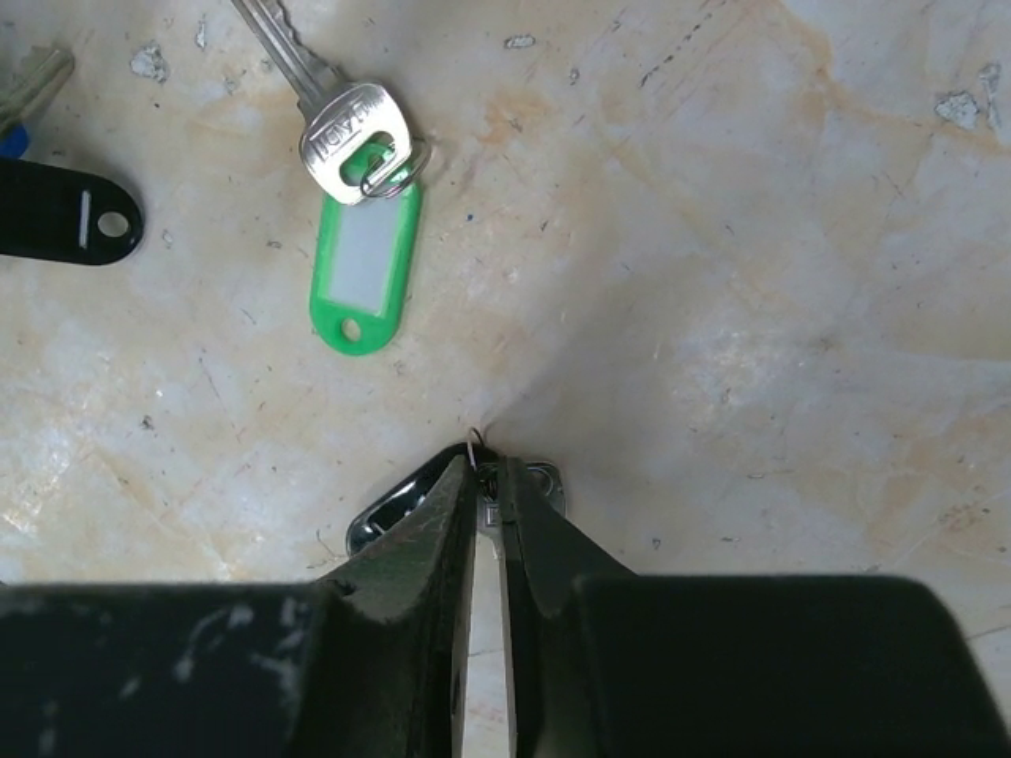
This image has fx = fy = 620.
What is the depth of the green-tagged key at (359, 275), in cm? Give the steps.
Real span ≈ 3.7 cm
Endpoints: (347, 352), (372, 200)
Span in the image = √((372 - 347)² + (352 - 200)²) = 154 px
Distance from the camera = focal length × real span / span in the image = 620 × 3.7 / 154 = 14.9 cm
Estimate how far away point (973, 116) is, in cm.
11.7
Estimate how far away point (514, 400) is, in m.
0.149
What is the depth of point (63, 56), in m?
0.142
